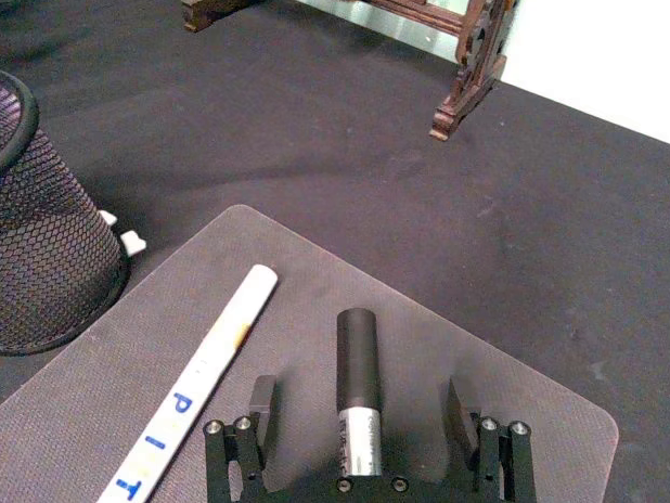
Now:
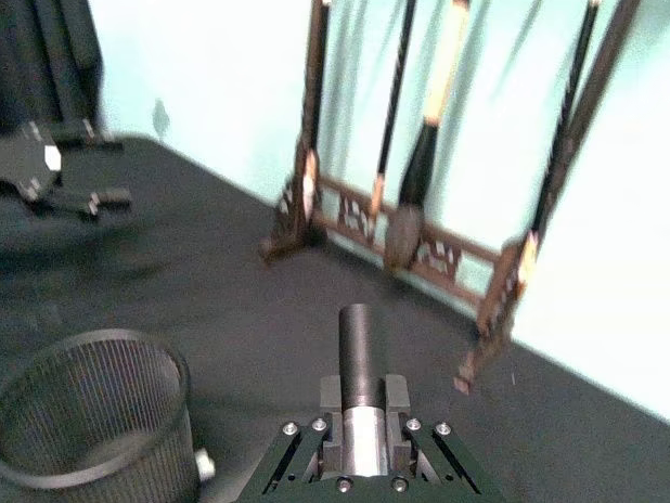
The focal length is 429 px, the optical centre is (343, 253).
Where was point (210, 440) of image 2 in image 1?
[139, 218]
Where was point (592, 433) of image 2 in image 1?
[591, 166]
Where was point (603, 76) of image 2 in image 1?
out of view
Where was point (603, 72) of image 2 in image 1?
out of view
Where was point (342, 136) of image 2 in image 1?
out of view
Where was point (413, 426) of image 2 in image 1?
on the gripper
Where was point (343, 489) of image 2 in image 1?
on the gripper
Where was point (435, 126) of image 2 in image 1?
out of view
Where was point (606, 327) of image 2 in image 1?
[623, 35]
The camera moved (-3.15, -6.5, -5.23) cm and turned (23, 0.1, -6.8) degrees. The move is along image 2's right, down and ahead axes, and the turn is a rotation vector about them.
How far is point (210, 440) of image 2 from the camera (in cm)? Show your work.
In image 1: (139, 218)
Lens distortion: small
Corrected for the turn = (139, 218) rotated by (-23, -0.1, 6.8) degrees = (126, 369)
Shift in x = 126 − 210 = -84 px
Pixels from centre = 126 − 343 = -217 px
Depth = (focal length × move right − pixels from centre × move ahead) ÷ shift = (429 × (-3.15) − (-217) × (-5.23)) ÷ (-84) = (-1351.35 − 1134.91) ÷ (-84) = -2486.26 ÷ (-84) = 29.6 cm
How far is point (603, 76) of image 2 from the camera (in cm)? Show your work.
In image 1: out of view, so can't triangulate
Depth ≈ 26.4 cm
